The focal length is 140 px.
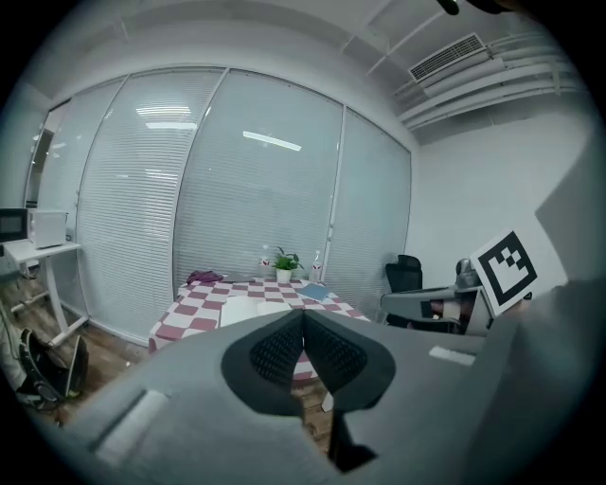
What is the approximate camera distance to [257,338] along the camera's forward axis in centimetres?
6.4

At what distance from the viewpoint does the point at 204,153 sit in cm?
74.4

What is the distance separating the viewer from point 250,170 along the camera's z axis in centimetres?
86.5

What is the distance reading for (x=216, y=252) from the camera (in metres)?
0.843

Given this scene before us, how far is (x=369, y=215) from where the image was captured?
125.0 cm

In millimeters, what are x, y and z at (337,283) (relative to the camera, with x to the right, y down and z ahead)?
(293, 367, 1186)

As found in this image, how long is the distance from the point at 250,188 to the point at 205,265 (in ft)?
1.938

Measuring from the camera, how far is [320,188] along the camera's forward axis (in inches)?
41.54

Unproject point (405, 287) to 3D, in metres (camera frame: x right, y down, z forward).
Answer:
(1.058, 0.481, 1.261)

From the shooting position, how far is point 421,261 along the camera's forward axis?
4.352 feet

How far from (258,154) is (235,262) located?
0.752 metres

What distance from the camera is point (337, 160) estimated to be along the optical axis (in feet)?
3.558

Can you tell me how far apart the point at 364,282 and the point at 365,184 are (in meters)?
0.937

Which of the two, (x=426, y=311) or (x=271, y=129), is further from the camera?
(x=271, y=129)

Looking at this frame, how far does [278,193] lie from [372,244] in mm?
972

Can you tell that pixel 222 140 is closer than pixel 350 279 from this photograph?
Yes

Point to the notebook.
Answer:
[247, 306]
